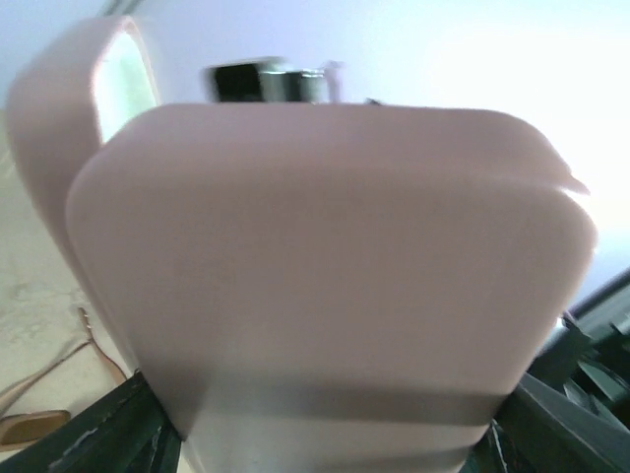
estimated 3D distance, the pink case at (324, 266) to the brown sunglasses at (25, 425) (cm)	45.3
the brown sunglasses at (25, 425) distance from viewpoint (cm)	36.4
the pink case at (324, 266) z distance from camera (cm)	5.4
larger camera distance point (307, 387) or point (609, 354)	point (609, 354)
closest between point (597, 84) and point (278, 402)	point (278, 402)
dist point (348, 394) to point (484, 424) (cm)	2.8
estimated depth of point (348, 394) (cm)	7.1
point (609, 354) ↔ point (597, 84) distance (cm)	49.6
